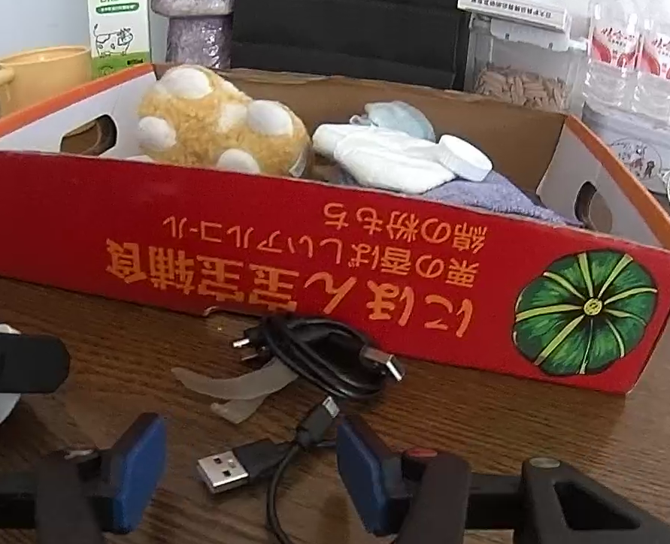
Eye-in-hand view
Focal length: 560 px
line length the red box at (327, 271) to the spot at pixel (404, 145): 4.7 in.
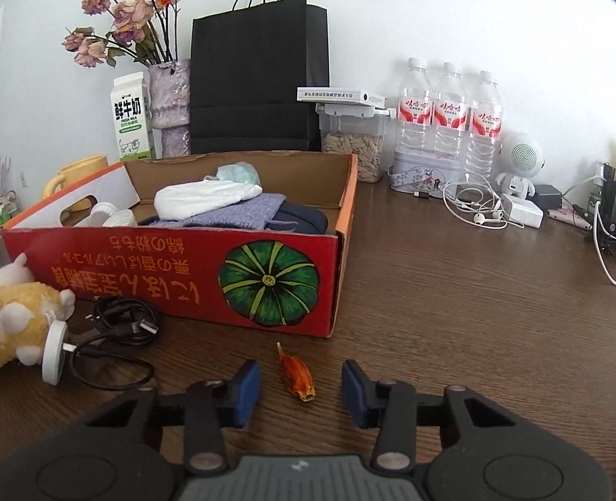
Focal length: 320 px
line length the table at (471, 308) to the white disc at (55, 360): 11.3 in.
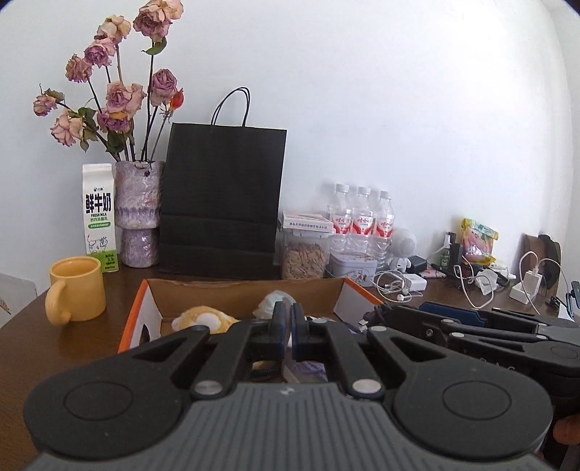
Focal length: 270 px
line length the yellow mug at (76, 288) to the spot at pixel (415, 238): 30.3 in.
